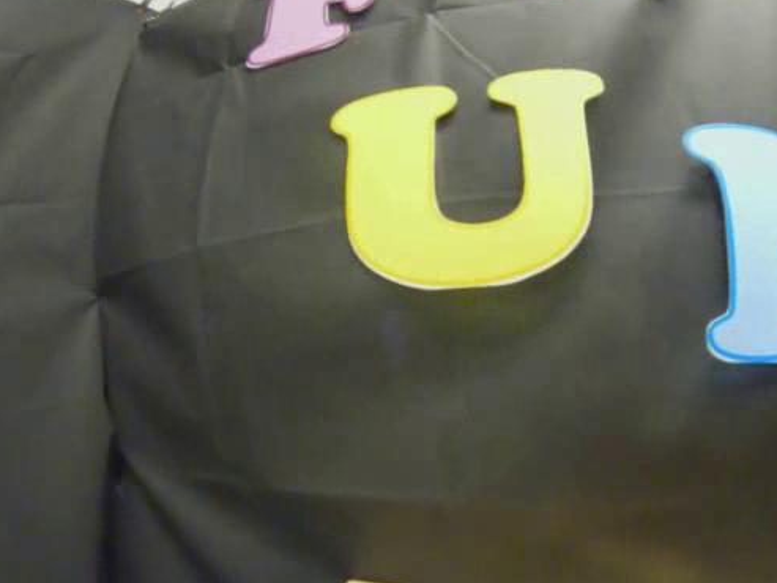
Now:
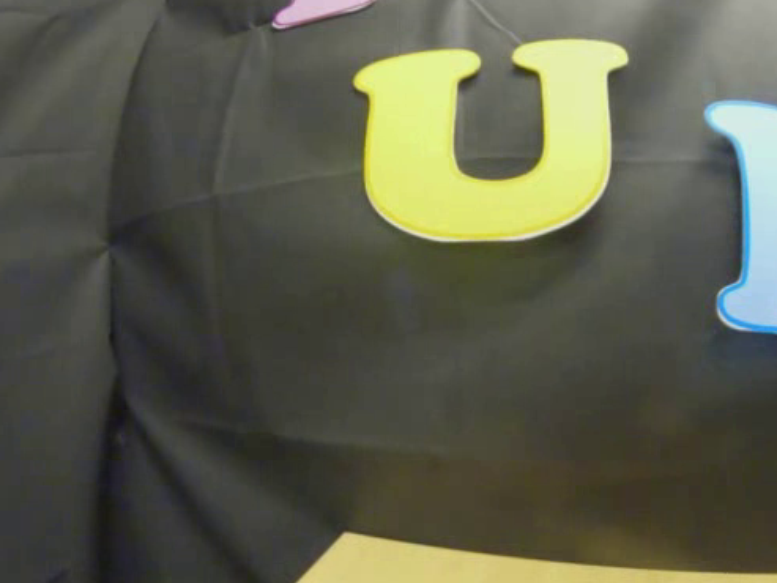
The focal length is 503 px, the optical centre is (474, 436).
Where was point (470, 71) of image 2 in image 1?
[446, 109]
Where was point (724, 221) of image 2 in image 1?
[709, 250]
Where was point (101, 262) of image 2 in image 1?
[90, 315]
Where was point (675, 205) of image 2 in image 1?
[660, 237]
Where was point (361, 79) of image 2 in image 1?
[338, 121]
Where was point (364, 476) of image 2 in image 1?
[367, 525]
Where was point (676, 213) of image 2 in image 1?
[662, 245]
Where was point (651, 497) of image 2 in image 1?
[653, 531]
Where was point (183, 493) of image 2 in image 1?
[186, 545]
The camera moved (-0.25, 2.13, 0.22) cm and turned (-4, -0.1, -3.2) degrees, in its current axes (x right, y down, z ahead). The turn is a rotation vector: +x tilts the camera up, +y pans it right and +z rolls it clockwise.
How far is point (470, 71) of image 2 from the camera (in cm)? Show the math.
Same point in image 1: (446, 109)
Lens distortion: too large to triangulate
Depth ~ 51.7 cm
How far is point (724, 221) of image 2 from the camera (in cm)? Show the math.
Same point in image 1: (709, 250)
Lens distortion: too large to triangulate
Depth ~ 51.1 cm
